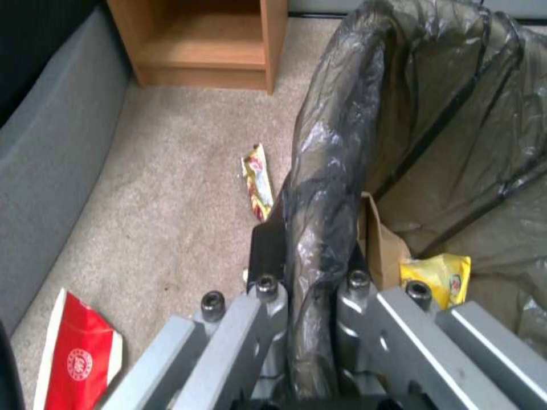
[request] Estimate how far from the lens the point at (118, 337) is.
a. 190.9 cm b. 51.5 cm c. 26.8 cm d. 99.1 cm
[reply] b. 51.5 cm
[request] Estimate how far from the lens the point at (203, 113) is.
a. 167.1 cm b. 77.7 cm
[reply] b. 77.7 cm
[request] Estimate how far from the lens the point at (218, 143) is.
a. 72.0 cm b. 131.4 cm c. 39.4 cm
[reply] a. 72.0 cm
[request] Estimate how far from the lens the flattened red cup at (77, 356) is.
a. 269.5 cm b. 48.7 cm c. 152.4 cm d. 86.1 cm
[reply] b. 48.7 cm
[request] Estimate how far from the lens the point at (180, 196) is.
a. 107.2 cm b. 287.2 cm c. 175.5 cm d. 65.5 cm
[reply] d. 65.5 cm
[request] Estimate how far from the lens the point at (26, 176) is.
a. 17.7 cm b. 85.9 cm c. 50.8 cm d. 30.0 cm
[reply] c. 50.8 cm
